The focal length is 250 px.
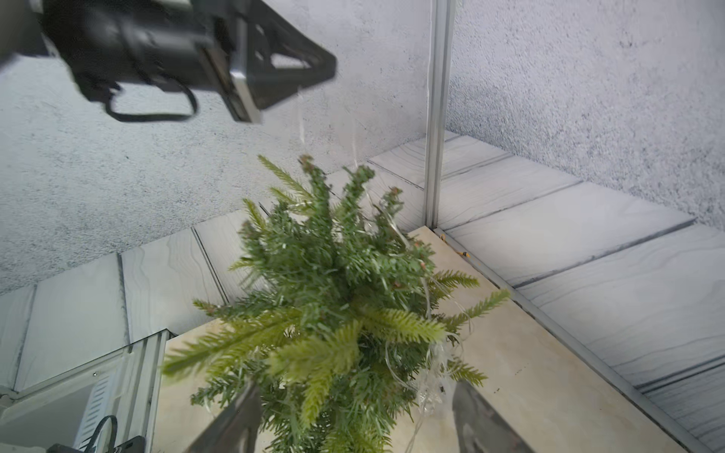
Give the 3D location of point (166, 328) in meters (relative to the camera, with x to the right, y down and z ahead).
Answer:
(-0.424, 0.181, 0.560)

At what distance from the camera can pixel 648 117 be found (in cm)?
30.9

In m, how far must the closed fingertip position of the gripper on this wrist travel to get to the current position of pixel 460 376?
0.170

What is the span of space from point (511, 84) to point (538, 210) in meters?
0.212

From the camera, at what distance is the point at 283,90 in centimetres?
21.6

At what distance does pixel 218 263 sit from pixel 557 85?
0.671 m

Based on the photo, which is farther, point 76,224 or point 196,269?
point 196,269

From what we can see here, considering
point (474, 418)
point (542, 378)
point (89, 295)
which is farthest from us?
point (89, 295)

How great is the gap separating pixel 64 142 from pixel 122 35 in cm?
30.1

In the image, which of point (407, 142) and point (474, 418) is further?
point (407, 142)

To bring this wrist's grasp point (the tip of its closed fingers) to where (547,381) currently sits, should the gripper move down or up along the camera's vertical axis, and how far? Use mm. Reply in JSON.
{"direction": "down", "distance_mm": 159}

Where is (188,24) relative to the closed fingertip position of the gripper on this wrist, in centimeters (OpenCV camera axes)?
(-11.7, -18.9, 7.8)

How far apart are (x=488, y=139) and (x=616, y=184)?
217mm

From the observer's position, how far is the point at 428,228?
696 mm

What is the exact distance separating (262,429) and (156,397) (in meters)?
0.422

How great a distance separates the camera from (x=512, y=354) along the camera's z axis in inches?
17.38

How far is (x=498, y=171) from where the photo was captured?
0.515 metres

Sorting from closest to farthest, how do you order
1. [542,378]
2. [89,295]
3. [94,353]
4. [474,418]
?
1. [474,418]
2. [542,378]
3. [89,295]
4. [94,353]

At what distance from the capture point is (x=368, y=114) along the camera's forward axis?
0.509 metres

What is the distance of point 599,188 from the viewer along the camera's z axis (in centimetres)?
37.5

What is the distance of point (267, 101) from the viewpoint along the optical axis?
226 millimetres

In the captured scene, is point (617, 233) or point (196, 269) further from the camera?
point (196, 269)

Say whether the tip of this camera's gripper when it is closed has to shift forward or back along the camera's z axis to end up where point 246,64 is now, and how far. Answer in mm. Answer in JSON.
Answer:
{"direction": "forward", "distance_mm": 92}

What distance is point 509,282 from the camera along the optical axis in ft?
1.787

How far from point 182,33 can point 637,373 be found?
0.675 metres

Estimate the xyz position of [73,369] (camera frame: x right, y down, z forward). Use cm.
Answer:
(-58.5, 24.4, 51.7)

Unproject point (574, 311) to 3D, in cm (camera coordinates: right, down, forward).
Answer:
(38.7, 11.6, 45.3)
